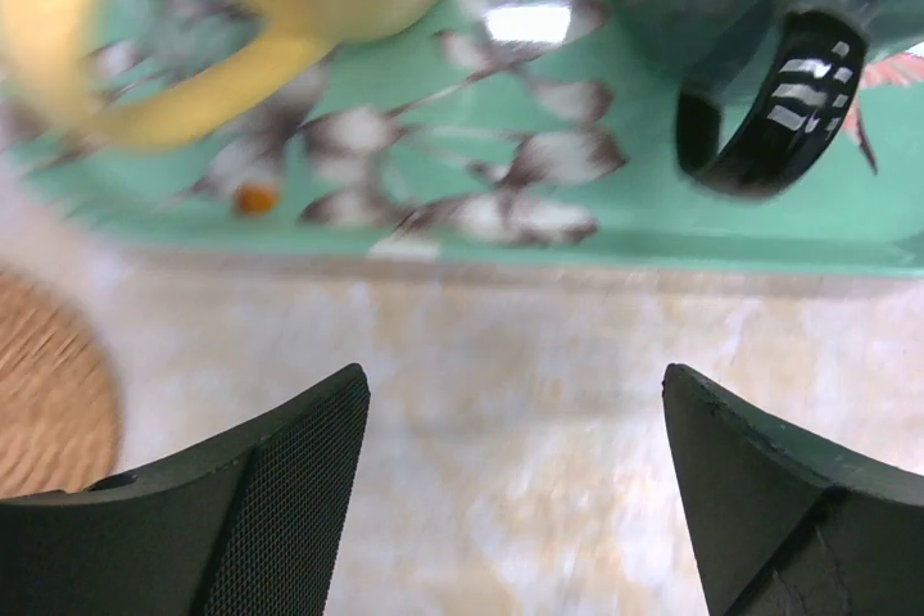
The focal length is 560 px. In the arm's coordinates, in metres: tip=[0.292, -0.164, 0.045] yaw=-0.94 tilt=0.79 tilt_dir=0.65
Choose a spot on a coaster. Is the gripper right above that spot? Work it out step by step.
Coaster: pixel (26, 384)
Spot straight below the gripper: (517, 359)
Gap right in the picture ≈ -0.155 m
Gap up in the picture ≈ -0.007 m
Picture right, in the arm's axes = (cos(yaw), sin(yaw)) = (cos(-0.94), sin(-0.94)) = (0.590, -0.808)
Picture up, in the arm's axes = (-sin(yaw), cos(yaw)) = (0.808, 0.590)
Move = gap right * picture right + gap up * picture up = -0.155 * (0.590, -0.808) + (-0.007) * (0.808, 0.590) = (-0.097, 0.121) m
Goal = tip + move = (0.292, -0.164) + (-0.097, 0.121) = (0.195, -0.043) m
Distance to move = sqrt((-0.097)^2 + 0.121^2) = 0.155 m
Lined up (within 0.02 m)? 0.155 >= 0.02, so no
